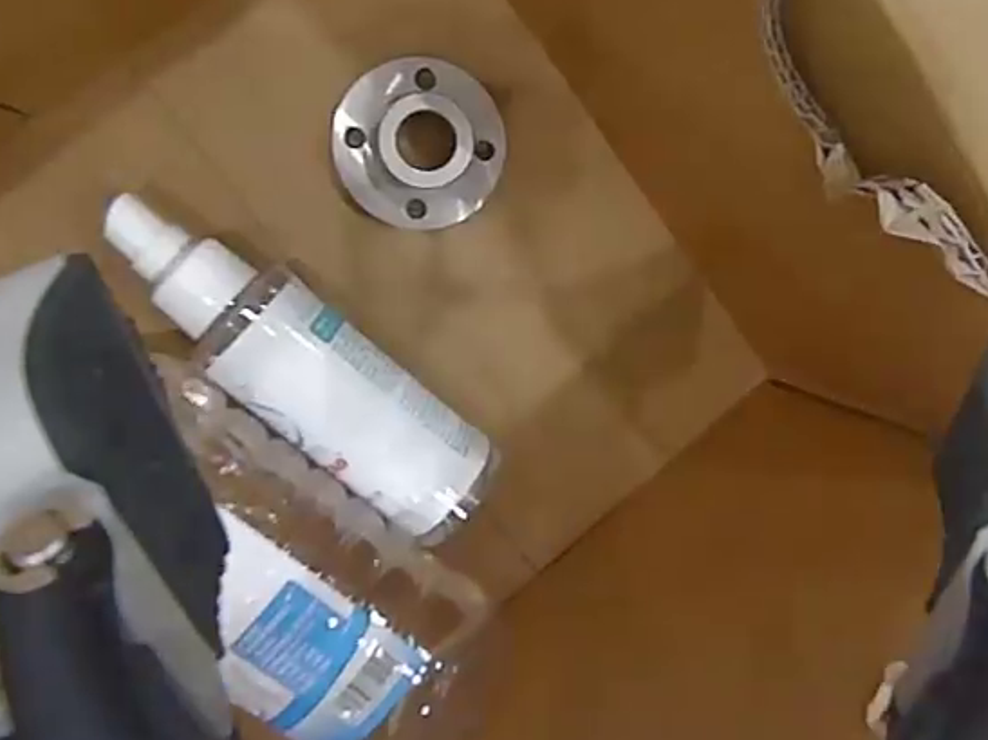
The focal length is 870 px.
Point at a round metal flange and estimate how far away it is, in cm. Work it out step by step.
Position in the image: (418, 129)
Endpoints: (331, 143), (506, 143)
Span in the image = 506 - 331 = 175 px
Actual span ~ 5.7 cm
Depth = focal length * actual span / span in the image = 870 * 5.7 / 175 = 28.3 cm
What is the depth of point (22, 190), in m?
0.258
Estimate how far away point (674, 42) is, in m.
0.216
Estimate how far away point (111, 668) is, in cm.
7.1
